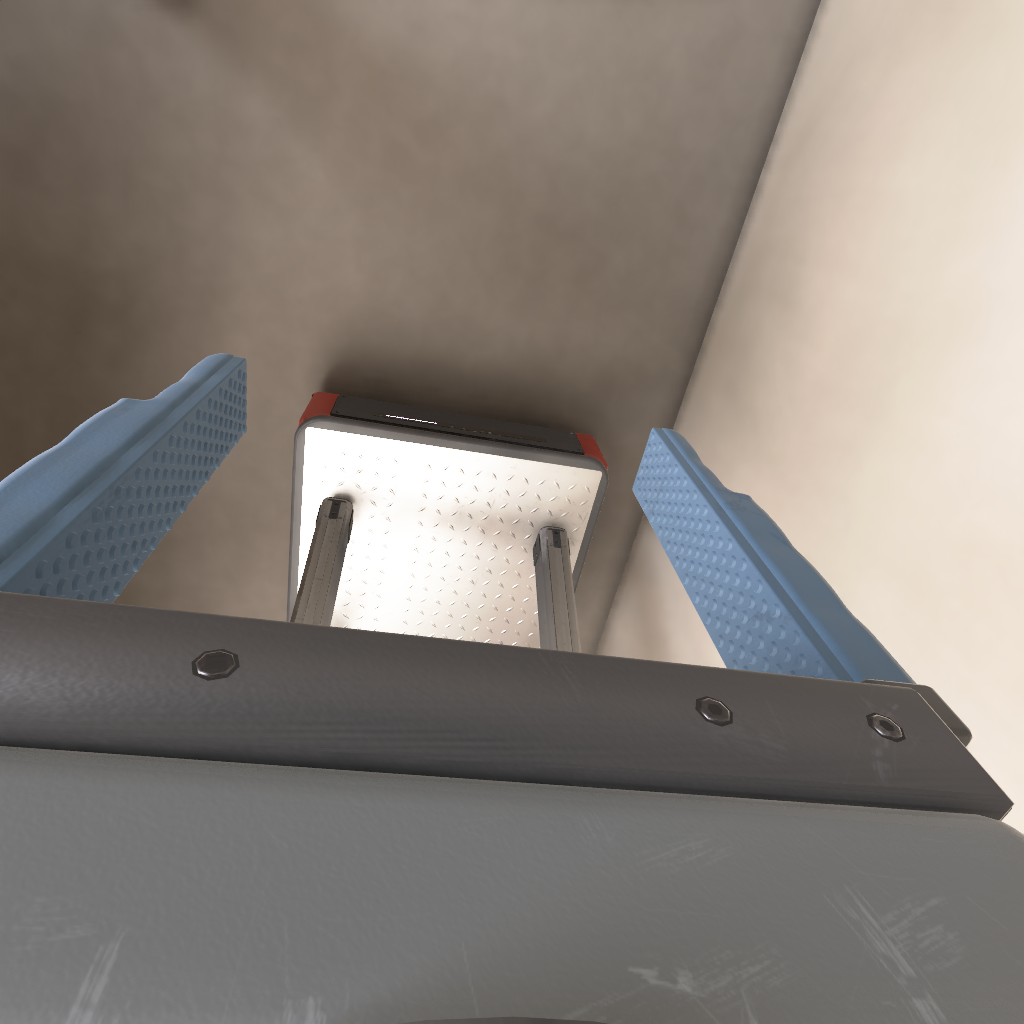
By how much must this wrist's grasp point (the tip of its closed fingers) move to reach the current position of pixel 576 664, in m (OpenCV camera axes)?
(0.027, 0.047, -0.125)

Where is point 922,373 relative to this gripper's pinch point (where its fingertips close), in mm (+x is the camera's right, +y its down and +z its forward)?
(447, -117, 454)

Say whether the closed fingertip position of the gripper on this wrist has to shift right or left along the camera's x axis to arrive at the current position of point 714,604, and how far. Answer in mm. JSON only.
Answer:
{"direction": "right", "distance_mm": 67}

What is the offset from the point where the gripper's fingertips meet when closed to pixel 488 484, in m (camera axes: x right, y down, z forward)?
(-0.022, -0.020, 0.884)

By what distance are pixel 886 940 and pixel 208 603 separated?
151.7 centimetres

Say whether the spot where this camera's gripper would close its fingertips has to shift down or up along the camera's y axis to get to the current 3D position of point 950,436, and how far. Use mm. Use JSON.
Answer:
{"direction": "up", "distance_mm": 46}

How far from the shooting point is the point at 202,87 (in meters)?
0.938

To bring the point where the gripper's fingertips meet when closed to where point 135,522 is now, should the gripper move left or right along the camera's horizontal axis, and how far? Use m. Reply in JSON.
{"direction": "left", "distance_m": 0.057}

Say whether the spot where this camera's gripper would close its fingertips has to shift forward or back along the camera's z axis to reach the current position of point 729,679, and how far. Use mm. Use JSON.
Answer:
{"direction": "back", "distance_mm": 121}

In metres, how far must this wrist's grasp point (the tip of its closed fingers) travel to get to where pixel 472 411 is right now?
1.032

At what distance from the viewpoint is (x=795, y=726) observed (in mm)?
79

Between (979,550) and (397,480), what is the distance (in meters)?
0.799

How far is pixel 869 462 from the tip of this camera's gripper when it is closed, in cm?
66.7

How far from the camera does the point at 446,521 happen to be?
44.05 inches

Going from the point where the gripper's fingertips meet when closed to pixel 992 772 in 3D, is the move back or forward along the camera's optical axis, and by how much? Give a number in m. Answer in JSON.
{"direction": "forward", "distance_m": 0.323}

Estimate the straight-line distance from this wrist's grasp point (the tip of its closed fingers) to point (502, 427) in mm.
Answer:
932

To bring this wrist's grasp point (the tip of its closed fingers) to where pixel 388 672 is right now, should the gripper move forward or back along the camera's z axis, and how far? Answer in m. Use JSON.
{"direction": "back", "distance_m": 0.133}

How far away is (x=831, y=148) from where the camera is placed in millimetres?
871

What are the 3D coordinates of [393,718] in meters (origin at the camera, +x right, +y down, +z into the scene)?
(-0.013, 0.022, 0.067)

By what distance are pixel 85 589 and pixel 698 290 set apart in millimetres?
1188
